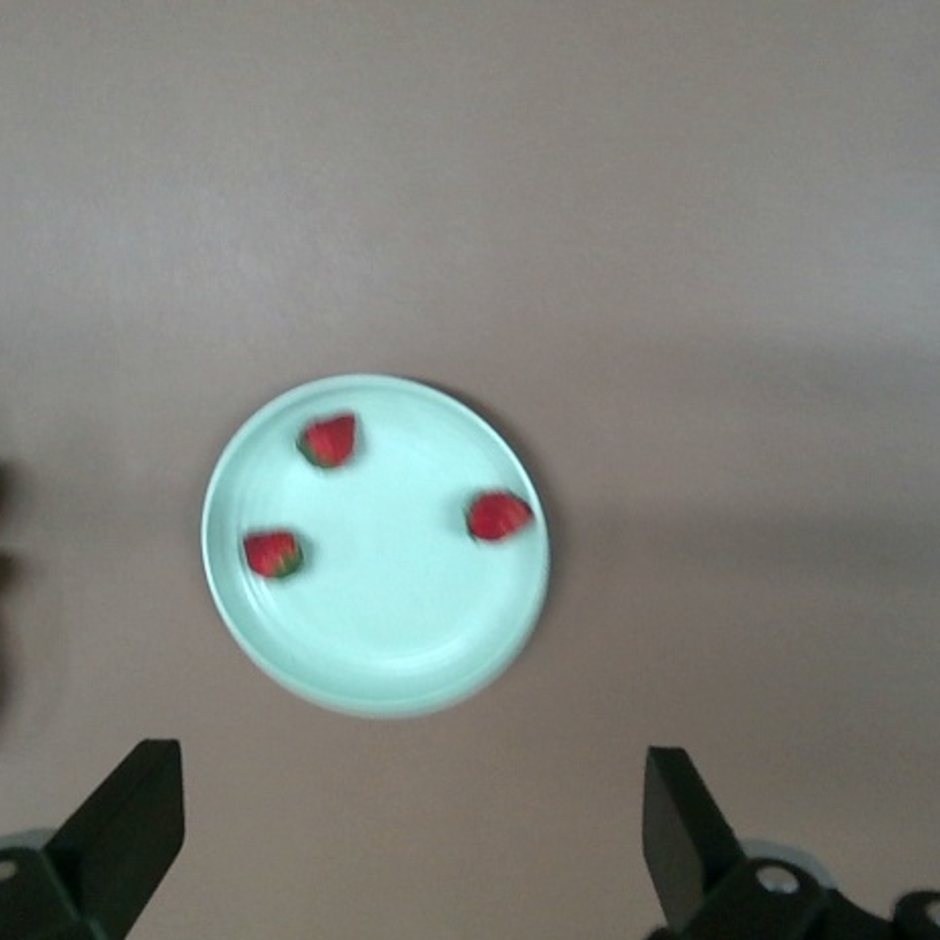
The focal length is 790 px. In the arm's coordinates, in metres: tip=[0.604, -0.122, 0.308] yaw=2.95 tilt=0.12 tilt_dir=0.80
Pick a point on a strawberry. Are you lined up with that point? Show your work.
Strawberry: at (495, 515)
Going straight down, the gripper lands at: (480, 510)
Error right in the image ≈ 0.008 m
Error up in the image ≈ -0.003 m
Image right, in the arm's axes = (cos(yaw), sin(yaw)) = (cos(2.95), sin(2.95)) = (-0.982, 0.190)
Image up, in the arm's axes = (-sin(yaw), cos(yaw)) = (-0.190, -0.982)
Move = error right * image right + error up * image up = 0.008 * (-0.982, 0.190) + (-0.003) * (-0.190, -0.982) = (-0.007, 0.004) m
Goal = tip + move = (0.604, -0.122) + (-0.007, 0.004) = (0.597, -0.118) m
Length of the move = sqrt((-0.007)^2 + 0.004^2) = 0.008 m
Lined up (within 0.02 m)? 0.008 < 0.02, so yes
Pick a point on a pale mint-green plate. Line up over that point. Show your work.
Pale mint-green plate: at (402, 616)
Going straight down, the gripper lands at: (480, 510)
Error right in the image ≈ -0.049 m
Error up in the image ≈ -0.071 m
Image right, in the arm's axes = (cos(yaw), sin(yaw)) = (cos(2.95), sin(2.95)) = (-0.982, 0.190)
Image up, in the arm's axes = (-sin(yaw), cos(yaw)) = (-0.190, -0.982)
Move = error right * image right + error up * image up = -0.049 * (-0.982, 0.190) + (-0.071) * (-0.190, -0.982) = (0.062, 0.060) m
Goal = tip + move = (0.604, -0.122) + (0.062, 0.060) = (0.666, -0.062) m
Length of the move = sqrt(0.062^2 + 0.060^2) = 0.086 m
Already lined up (within 0.02 m)? 0.086 >= 0.02, so no
